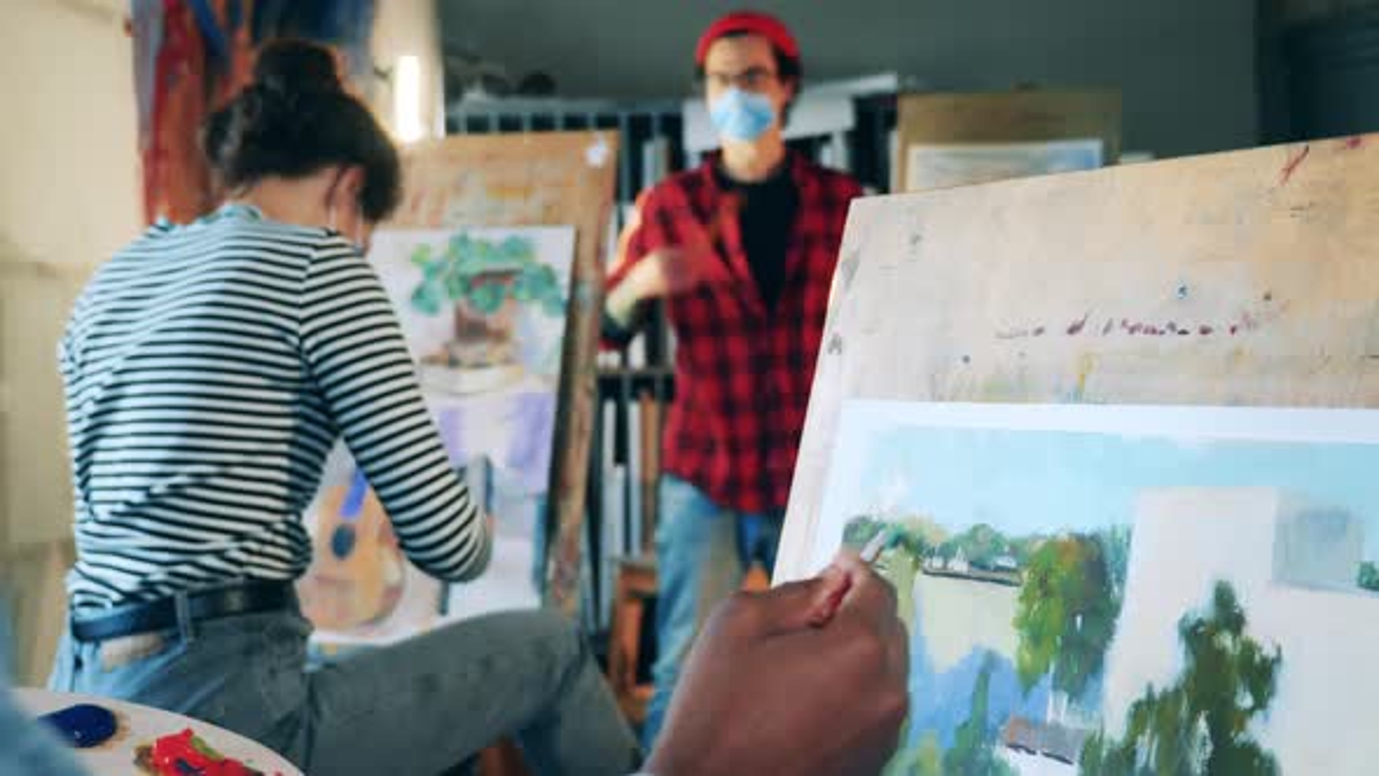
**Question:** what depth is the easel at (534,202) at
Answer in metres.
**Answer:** approximately 3.678 m

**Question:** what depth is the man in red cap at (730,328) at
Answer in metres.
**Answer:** approximately 3.655 m

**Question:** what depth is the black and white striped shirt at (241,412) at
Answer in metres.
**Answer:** approximately 2.591 m

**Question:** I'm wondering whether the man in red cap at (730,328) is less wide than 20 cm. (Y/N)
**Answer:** N

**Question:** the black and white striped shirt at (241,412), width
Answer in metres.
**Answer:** approximately 0.506 m

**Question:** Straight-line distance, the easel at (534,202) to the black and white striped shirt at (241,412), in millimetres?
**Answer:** approximately 1197 mm

